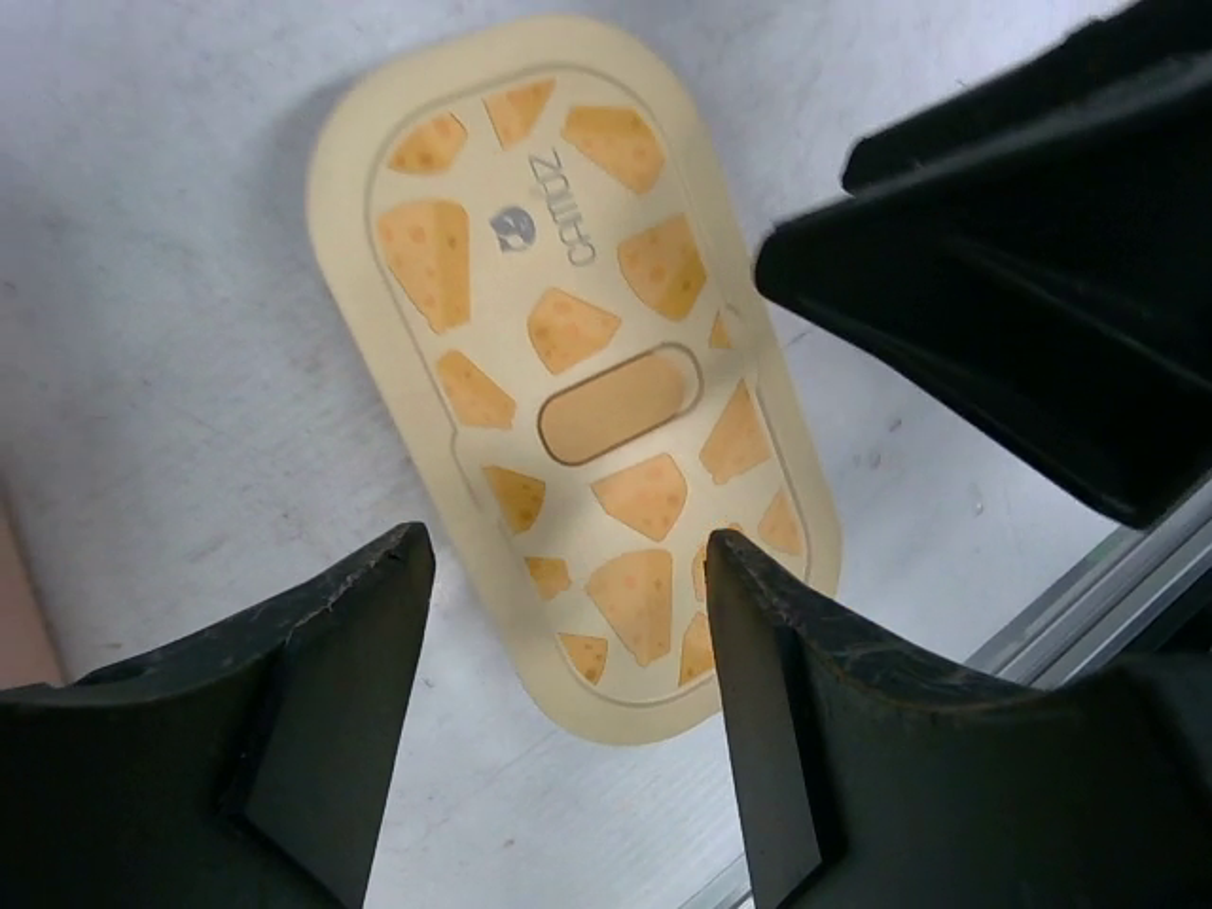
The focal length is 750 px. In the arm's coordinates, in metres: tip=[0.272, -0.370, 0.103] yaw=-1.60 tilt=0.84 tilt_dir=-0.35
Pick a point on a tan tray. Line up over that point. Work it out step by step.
Tan tray: pixel (533, 254)
Going straight down, the gripper lands at: (521, 515)
Gap right in the picture ≈ 0.003 m
Gap up in the picture ≈ 0.063 m
Picture right, in the arm's axes = (cos(yaw), sin(yaw)) = (cos(-1.60), sin(-1.60)) = (-0.029, -1.000)
Picture up, in the arm's axes = (-sin(yaw), cos(yaw)) = (1.000, -0.029)
Move = gap right · picture right + gap up · picture up = 0.003 · (-0.029, -1.000) + 0.063 · (1.000, -0.029) = (0.063, -0.005) m
New position = tip + move = (0.272, -0.370) + (0.063, -0.005) = (0.335, -0.375) m
Distance to move = √(0.063² + (-0.005)²) = 0.063 m
Lined up before the move (within 0.02 m)? 0.063 ≥ 0.02, so no
